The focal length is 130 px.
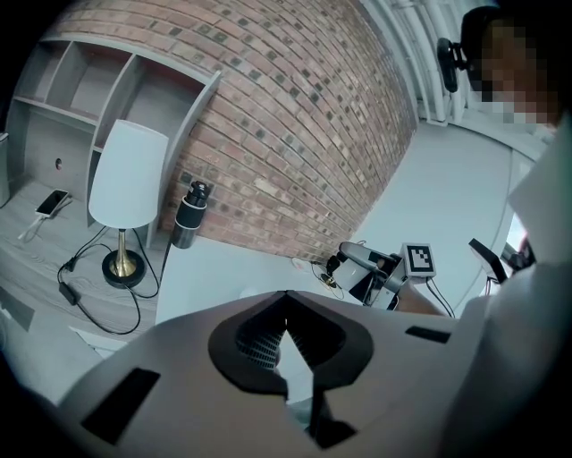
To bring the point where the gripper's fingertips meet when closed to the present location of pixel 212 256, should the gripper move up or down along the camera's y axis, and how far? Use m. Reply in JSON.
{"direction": "down", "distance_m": 0.075}

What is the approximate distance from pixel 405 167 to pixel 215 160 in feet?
5.151

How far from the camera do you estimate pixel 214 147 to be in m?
0.428

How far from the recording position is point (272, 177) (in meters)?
0.592

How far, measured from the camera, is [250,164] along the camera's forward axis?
521mm

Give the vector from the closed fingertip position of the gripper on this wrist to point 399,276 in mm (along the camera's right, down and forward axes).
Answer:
(185, 32, 69)

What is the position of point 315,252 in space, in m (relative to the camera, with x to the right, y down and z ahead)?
(0.251, 0.216, 1.060)

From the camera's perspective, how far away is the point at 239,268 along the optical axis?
1.851 ft

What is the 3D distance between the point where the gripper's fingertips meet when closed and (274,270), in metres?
0.630

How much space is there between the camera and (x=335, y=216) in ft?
3.089

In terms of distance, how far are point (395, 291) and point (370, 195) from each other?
3.536 ft

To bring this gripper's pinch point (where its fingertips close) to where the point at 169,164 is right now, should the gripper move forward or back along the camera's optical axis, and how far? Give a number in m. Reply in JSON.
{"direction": "forward", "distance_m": 0.185}

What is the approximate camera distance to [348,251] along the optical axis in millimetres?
239

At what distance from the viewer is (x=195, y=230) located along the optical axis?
0.444m

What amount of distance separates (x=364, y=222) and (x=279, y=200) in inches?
37.44

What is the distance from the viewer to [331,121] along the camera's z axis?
21.86 inches

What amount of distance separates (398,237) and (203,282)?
136.2 centimetres

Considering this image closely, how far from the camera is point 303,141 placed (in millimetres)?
561

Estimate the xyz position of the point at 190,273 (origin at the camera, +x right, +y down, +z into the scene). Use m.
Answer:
(-0.313, 0.160, 0.390)

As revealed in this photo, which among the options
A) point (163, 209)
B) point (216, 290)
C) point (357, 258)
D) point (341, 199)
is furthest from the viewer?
point (341, 199)

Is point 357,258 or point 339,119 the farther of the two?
point 339,119

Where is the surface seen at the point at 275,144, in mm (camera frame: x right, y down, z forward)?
(-34, -343, 519)

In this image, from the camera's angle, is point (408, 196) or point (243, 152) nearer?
point (243, 152)

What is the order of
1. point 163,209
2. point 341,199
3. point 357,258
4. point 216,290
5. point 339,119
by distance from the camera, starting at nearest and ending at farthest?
point 357,258, point 216,290, point 163,209, point 339,119, point 341,199

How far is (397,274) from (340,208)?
79.6cm

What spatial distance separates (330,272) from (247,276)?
0.748m
